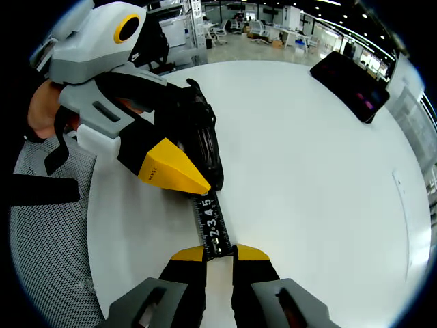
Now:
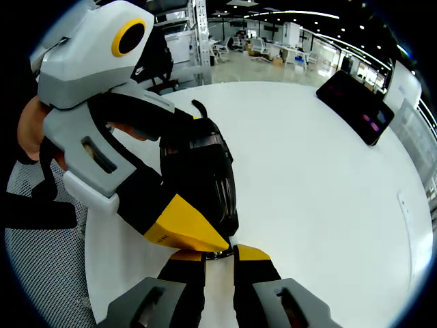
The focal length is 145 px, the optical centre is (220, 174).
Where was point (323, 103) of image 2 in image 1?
[318, 81]
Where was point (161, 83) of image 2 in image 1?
[158, 67]
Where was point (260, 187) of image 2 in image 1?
[250, 153]
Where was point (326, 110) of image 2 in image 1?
[321, 88]
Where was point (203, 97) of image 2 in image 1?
[198, 76]
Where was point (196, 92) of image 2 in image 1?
[191, 72]
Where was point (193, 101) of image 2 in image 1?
[188, 79]
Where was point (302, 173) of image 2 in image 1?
[292, 142]
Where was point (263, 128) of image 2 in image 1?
[255, 102]
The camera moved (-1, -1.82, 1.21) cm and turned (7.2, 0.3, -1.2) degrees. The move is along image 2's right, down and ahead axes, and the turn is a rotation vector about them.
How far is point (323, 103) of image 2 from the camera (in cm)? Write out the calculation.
In image 1: (318, 81)
Lens distortion: too large to triangulate
Depth by eye: about 29.6 cm
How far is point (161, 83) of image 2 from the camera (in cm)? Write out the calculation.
In image 1: (158, 67)
Lens distortion: too large to triangulate
Depth by eye: about 71.0 cm
